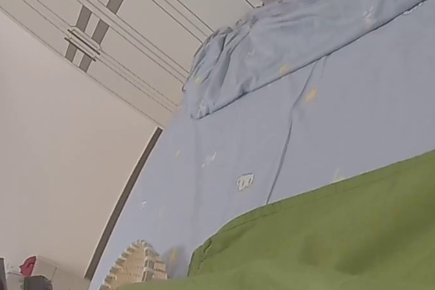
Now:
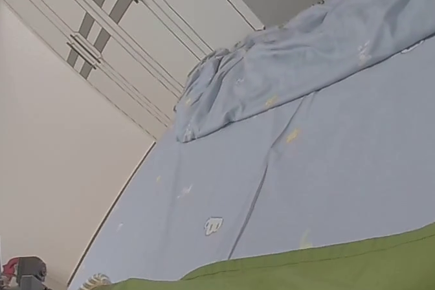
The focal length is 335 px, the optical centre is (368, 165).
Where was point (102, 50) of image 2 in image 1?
[101, 41]
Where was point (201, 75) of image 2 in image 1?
[207, 54]
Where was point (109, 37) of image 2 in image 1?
[107, 28]
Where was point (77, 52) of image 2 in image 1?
[75, 46]
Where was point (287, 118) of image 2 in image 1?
[302, 82]
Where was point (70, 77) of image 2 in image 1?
[69, 72]
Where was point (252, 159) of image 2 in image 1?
[274, 120]
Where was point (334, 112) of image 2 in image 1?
[347, 71]
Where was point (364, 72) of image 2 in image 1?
[371, 34]
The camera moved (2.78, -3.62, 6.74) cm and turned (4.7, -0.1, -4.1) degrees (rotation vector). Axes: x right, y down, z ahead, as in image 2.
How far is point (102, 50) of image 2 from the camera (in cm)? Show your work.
Match in image 1: (101, 41)
Lens distortion: too large to triangulate
Depth ≈ 150.7 cm
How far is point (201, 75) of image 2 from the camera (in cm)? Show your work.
Match in image 1: (207, 54)
Lens distortion: too large to triangulate
Depth ≈ 104.0 cm
